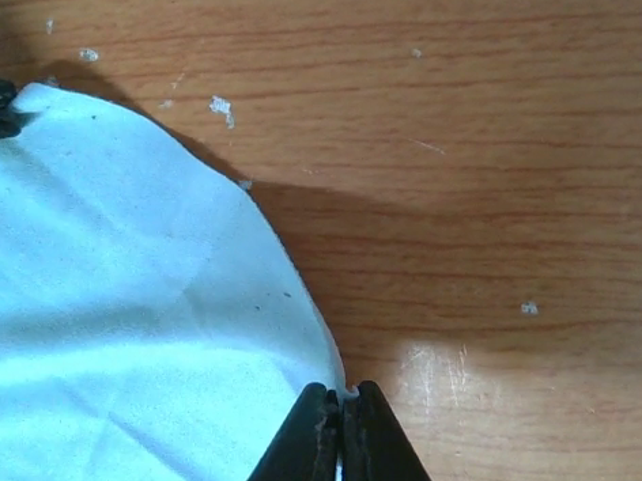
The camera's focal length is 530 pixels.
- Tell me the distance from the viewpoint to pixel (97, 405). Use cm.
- 14.7 centimetres
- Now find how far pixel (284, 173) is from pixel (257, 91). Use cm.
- 1.8 centimetres
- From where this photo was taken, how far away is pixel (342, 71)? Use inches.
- 4.0 inches
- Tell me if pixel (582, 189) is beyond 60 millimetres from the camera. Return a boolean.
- true
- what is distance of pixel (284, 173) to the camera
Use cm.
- 11.2 centimetres
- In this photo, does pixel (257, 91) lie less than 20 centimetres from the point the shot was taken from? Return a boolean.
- true
